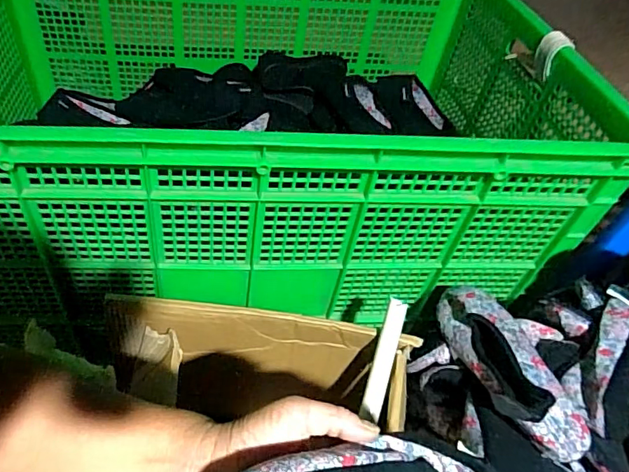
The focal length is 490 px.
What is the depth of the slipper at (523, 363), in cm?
63.3
